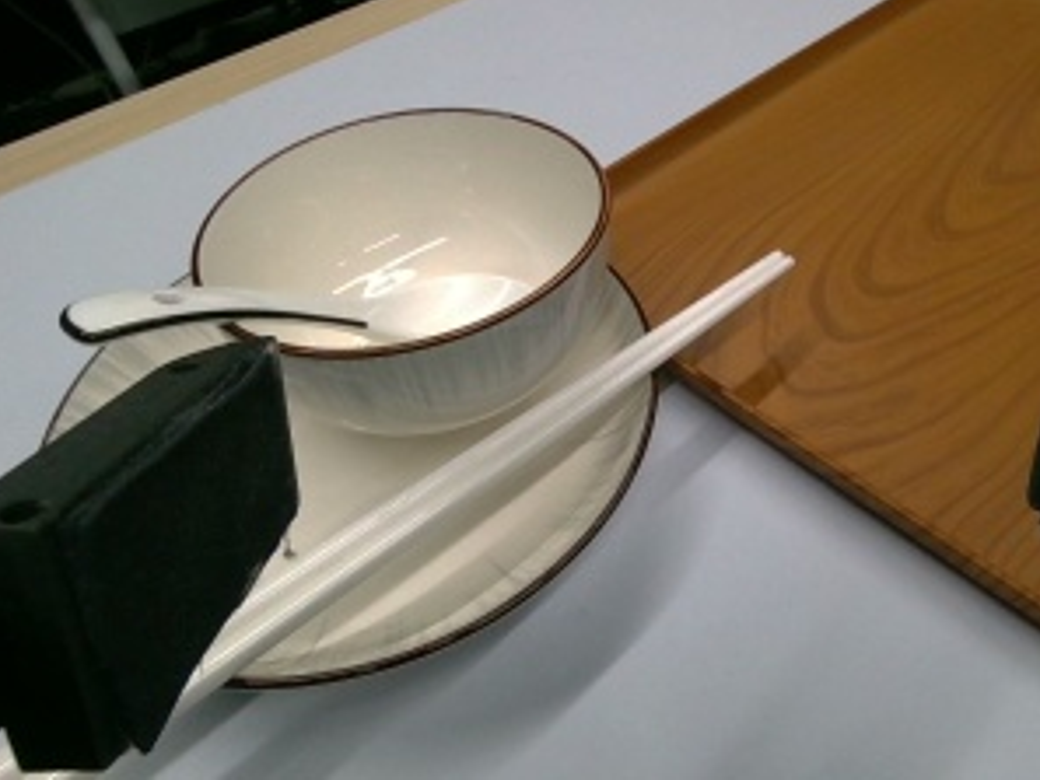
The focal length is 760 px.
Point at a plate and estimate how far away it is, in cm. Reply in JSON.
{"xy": [477, 561], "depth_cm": 20.9}
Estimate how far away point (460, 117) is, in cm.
25.1
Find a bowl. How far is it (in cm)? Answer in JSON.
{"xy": [425, 211], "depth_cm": 26.2}
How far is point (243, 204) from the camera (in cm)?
22.8
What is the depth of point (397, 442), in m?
0.244
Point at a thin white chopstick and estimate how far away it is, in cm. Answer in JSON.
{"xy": [334, 564], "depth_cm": 19.5}
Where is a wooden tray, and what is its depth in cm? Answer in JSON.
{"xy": [1038, 159], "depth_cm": 32.9}
